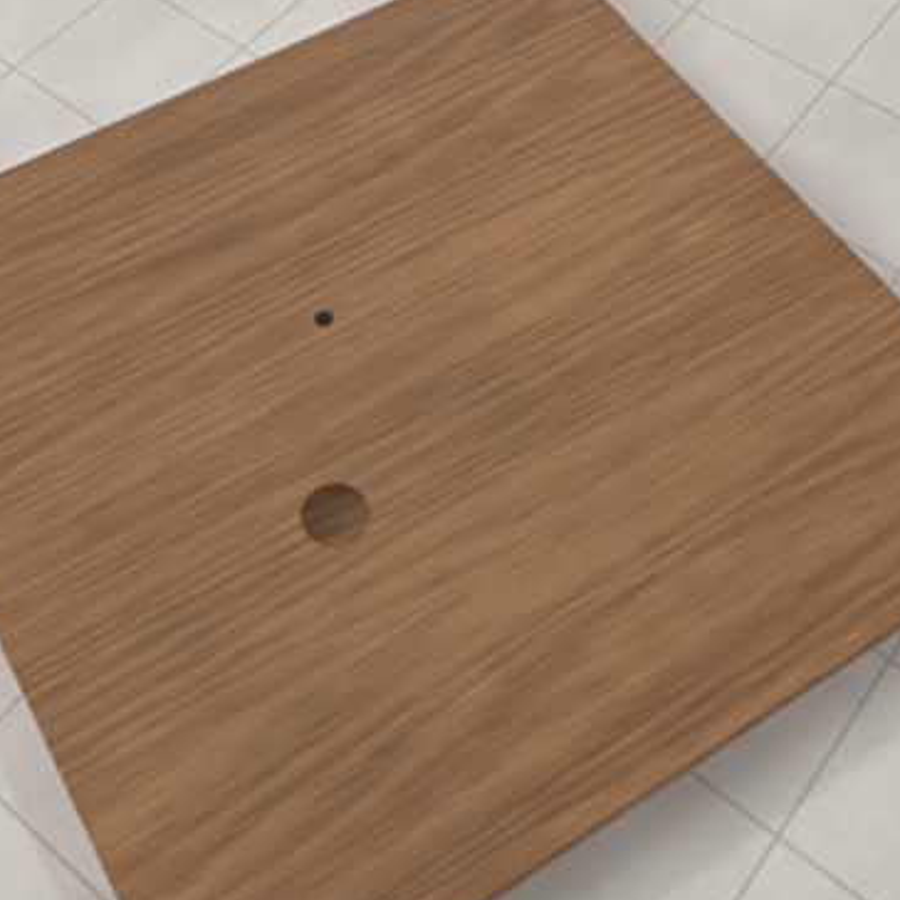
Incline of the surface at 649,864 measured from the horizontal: 0 deg
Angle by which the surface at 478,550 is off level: 0 deg
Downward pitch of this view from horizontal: 62 deg
